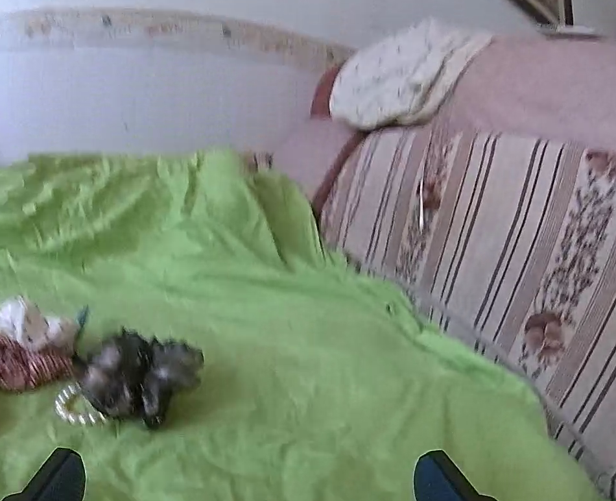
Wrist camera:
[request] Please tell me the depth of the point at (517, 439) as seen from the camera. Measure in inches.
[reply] 11.8 inches.
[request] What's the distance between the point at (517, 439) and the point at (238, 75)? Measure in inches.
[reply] 38.5 inches.
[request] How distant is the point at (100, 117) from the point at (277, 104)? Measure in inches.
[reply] 17.9 inches.
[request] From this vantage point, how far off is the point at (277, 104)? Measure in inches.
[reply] 40.7 inches.
